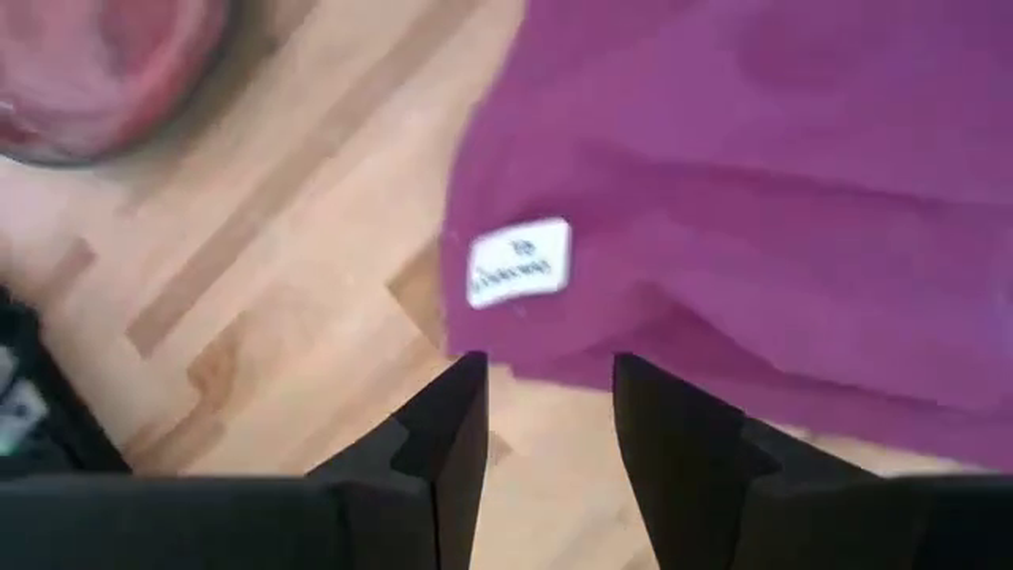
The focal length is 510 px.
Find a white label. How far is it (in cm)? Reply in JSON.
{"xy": [519, 260], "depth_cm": 23.9}
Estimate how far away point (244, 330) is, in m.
0.28
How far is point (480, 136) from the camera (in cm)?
25.0
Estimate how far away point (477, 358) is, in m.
0.10
